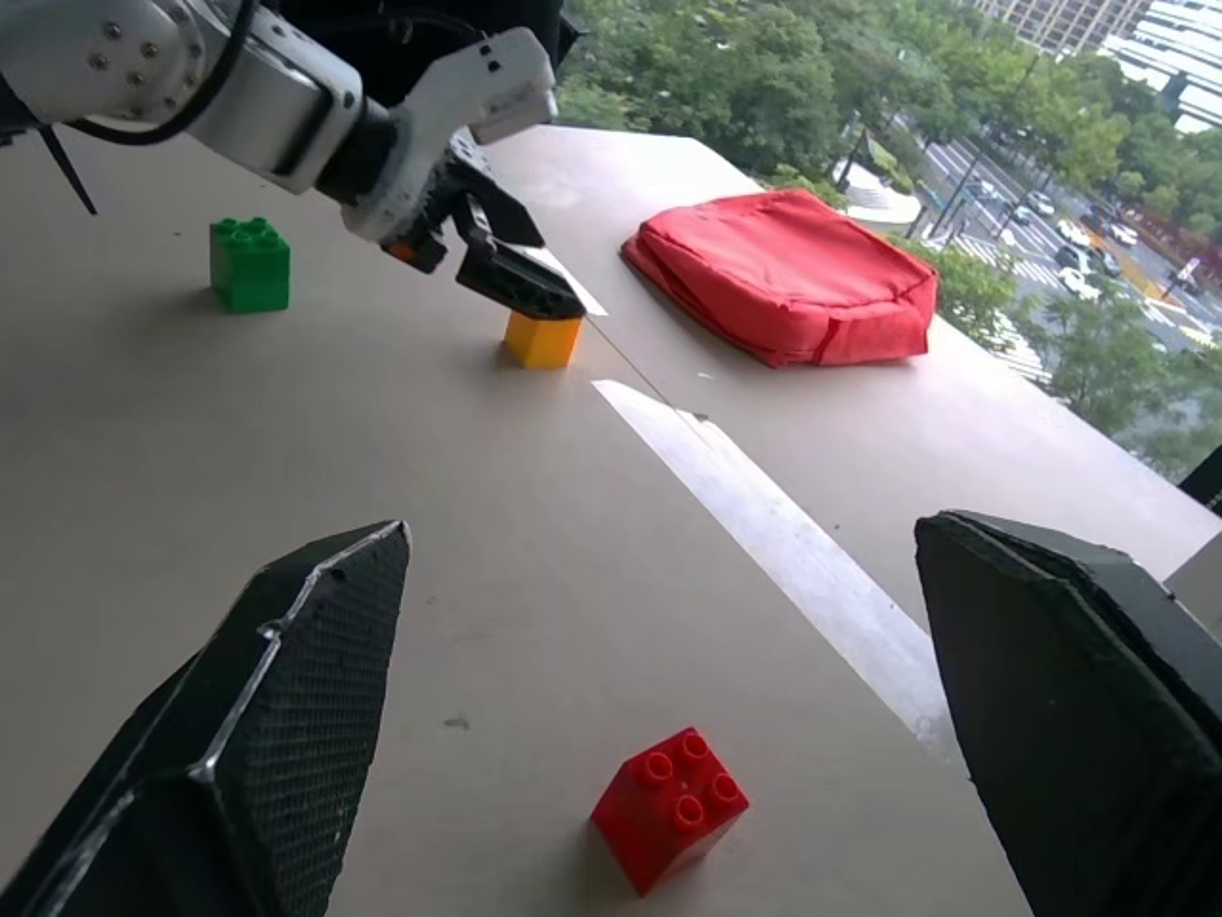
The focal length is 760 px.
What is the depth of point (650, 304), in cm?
53.7
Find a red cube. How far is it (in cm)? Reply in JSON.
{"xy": [669, 809], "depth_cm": 22.4}
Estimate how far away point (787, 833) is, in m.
0.26
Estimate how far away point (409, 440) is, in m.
0.37
